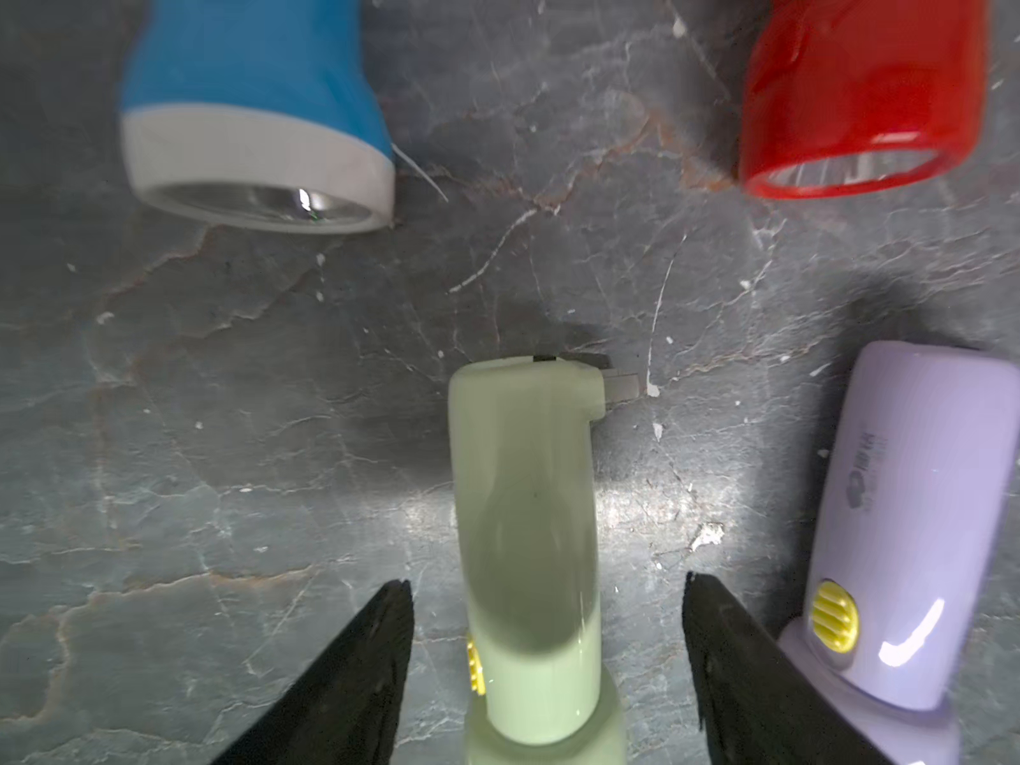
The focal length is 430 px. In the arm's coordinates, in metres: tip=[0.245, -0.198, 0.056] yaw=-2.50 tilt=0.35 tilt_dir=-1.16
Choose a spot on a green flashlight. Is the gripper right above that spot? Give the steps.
Green flashlight: pixel (527, 503)
Spot straight below the gripper: (548, 592)
Offset right in the image ~ -0.004 m
Offset up in the image ~ 0.019 m
Image right, in the arm's axes = (cos(yaw), sin(yaw)) = (cos(-2.50), sin(-2.50)) = (-0.801, -0.598)
Image up, in the arm's axes = (-sin(yaw), cos(yaw)) = (0.598, -0.801)
Move = offset right * image right + offset up * image up = -0.004 * (-0.801, -0.598) + 0.019 * (0.598, -0.801) = (0.015, -0.013) m
Target = tip + move = (0.245, -0.198) + (0.015, -0.013) = (0.260, -0.211) m
Length of the move = sqrt(0.015**2 + (-0.013)**2) = 0.01985 m
Lined up (within 0.02 m)? 0.01985 < 0.02, so yes
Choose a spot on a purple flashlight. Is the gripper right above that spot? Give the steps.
Purple flashlight: pixel (919, 530)
Spot straight below the gripper: (548, 592)
Offset right in the image ~ 0.093 m
Offset up in the image ~ 0.009 m
Image right, in the arm's axes = (cos(yaw), sin(yaw)) = (cos(-2.50), sin(-2.50)) = (-0.801, -0.598)
Image up, in the arm's axes = (-sin(yaw), cos(yaw)) = (0.598, -0.801)
Move = offset right * image right + offset up * image up = 0.093 * (-0.801, -0.598) + 0.009 * (0.598, -0.801) = (-0.069, -0.063) m
Target = tip + move = (0.245, -0.198) + (-0.069, -0.063) = (0.176, -0.261) m
Length of the move = sqrt((-0.069)**2 + (-0.063)**2) = 0.093 m
Lined up (within 0.02 m)? 0.093 >= 0.02, so no
